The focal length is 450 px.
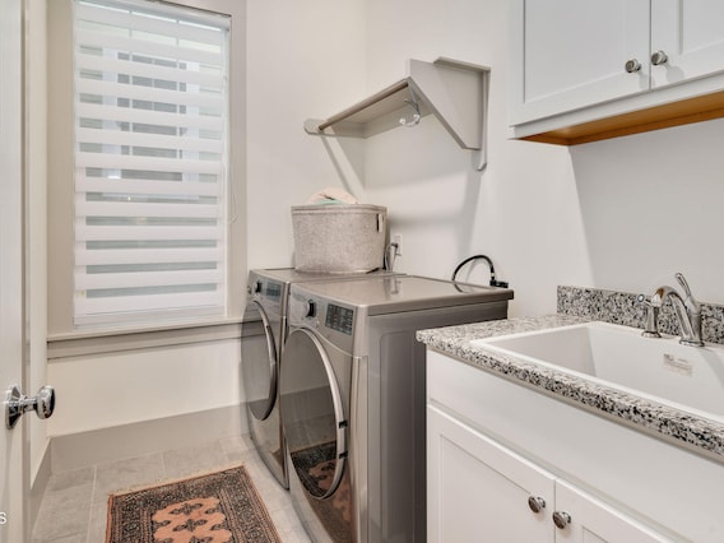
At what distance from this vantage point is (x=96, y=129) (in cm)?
222

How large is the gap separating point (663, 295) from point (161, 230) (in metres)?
2.21

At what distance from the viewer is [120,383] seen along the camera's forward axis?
231 cm

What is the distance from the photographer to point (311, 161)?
2701mm

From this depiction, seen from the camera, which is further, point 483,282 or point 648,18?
point 483,282

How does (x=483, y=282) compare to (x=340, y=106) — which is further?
(x=340, y=106)

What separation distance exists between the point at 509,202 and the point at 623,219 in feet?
1.54

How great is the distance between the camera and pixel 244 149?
98.9 inches

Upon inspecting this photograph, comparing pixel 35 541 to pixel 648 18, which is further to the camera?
pixel 35 541

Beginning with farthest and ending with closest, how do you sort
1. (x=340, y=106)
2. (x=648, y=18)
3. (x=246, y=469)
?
(x=340, y=106) → (x=246, y=469) → (x=648, y=18)

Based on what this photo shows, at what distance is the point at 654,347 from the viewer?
1.12 metres

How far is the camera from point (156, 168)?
234 cm

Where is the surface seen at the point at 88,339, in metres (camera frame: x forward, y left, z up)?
(2.23, 1.34, -0.33)

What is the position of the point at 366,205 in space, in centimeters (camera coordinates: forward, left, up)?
(220, -2, 32)

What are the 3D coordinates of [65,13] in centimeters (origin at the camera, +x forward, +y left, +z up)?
(213, 139, 121)

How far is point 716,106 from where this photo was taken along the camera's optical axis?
1025 millimetres

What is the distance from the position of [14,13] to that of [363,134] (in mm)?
2184

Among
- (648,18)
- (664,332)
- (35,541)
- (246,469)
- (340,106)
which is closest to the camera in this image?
(648,18)

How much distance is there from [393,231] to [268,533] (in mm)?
1561

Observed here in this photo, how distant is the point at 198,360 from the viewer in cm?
247

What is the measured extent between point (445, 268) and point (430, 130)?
0.68 meters

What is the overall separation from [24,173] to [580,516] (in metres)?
1.20

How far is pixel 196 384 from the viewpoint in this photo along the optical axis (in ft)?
8.13
